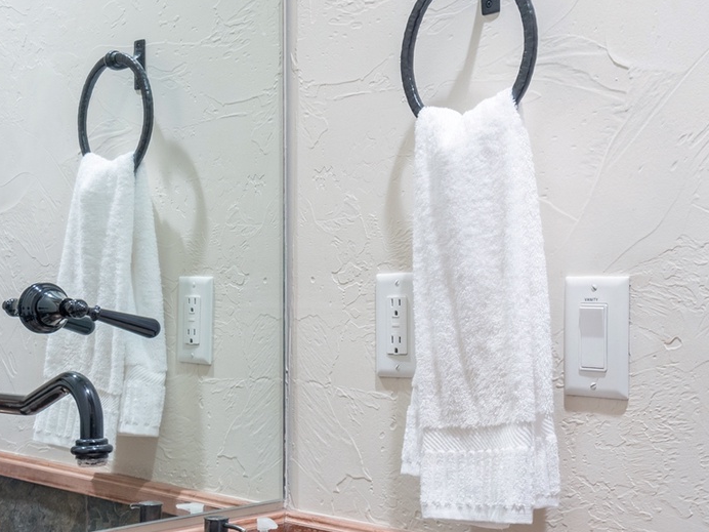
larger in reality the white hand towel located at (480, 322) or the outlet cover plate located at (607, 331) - the white hand towel
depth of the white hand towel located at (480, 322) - 1.08 m
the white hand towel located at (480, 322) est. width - 0.13 m
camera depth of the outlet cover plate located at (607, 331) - 1.08 m
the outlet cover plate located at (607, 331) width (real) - 0.06 m
